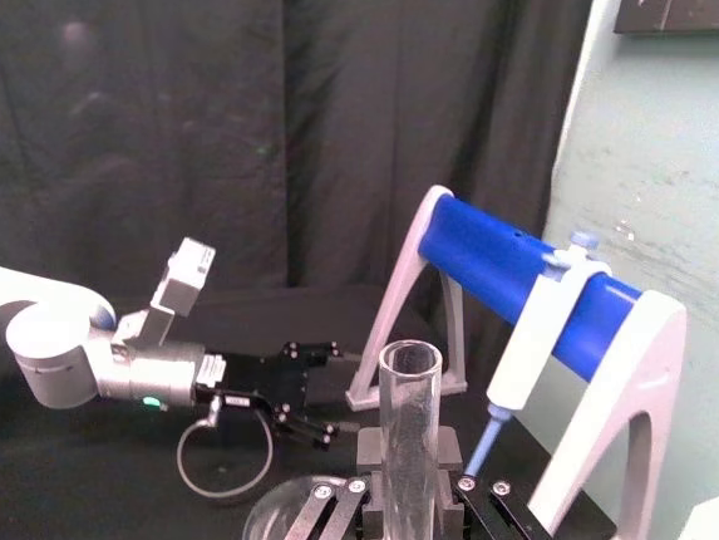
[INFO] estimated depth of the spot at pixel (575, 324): 35.3 cm
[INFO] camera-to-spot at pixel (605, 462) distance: 88.0 cm
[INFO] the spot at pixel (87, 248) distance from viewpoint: 79.5 cm
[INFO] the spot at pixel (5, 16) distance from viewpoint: 65.3 cm
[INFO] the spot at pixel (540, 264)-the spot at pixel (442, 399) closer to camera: the spot at pixel (540, 264)
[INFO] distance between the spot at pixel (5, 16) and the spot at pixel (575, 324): 77.6 cm
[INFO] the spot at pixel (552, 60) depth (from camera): 83.7 cm
